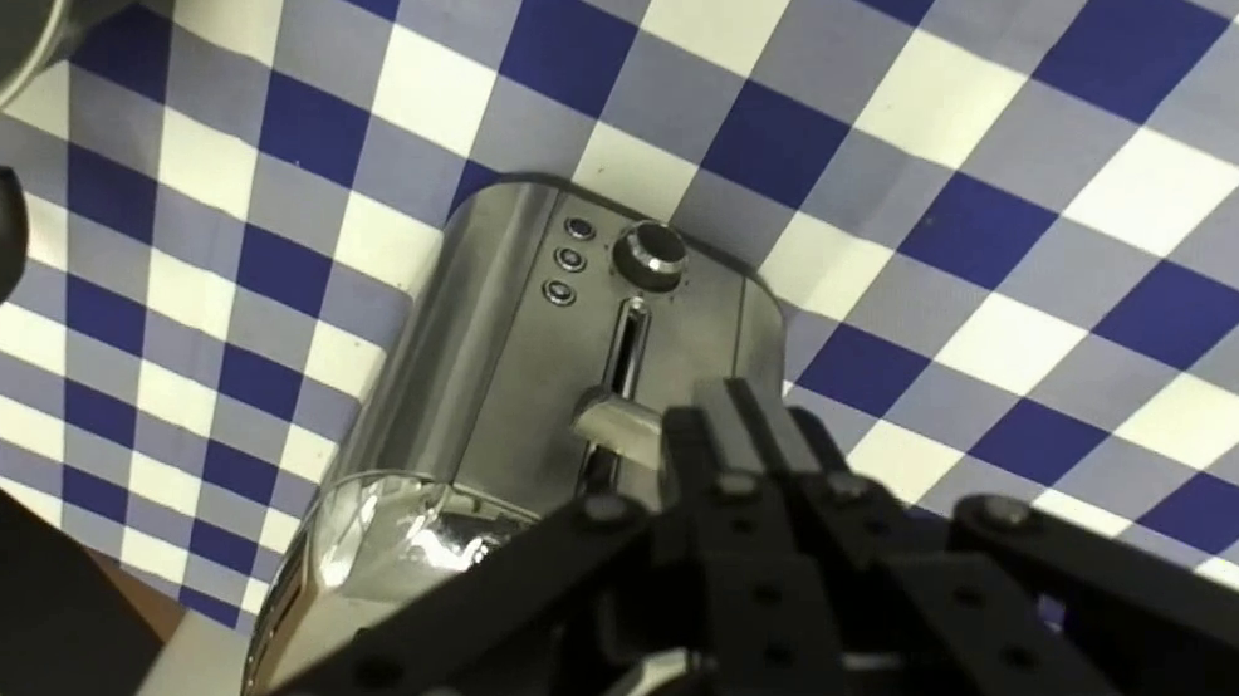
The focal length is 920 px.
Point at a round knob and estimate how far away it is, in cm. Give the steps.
Pixel: (647, 253)
Endpoints: (627, 231), (679, 283)
Apparent span = sqrt((679 - 627)^2 + (283 - 231)^2) = 74 px
Real span ≈ 2.8 cm
Depth = focal length * real span / apparent span = 920 * 2.8 / 74 = 34.8 cm
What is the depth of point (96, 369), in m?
0.515
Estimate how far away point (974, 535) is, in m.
0.118
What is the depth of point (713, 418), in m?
0.155
